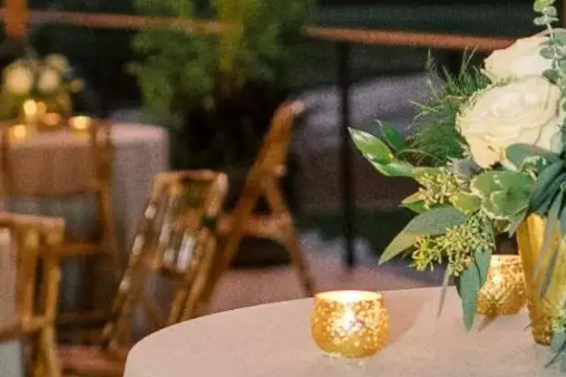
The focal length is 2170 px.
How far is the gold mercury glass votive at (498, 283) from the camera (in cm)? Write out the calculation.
Endpoints: (501, 254), (501, 317)
Real size ~ 8.4 cm
Size in pixels = 317 - 254 = 63 px
Distance = focal length * real size / size in pixels = 2170 * 8.4 / 63 = 289.3 cm
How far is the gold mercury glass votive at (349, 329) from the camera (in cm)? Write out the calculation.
Endpoints: (309, 324), (389, 324)
Real size ~ 9.6 cm
Size in pixels = 389 - 309 = 80 px
Distance = focal length * real size / size in pixels = 2170 * 9.6 / 80 = 260.4 cm
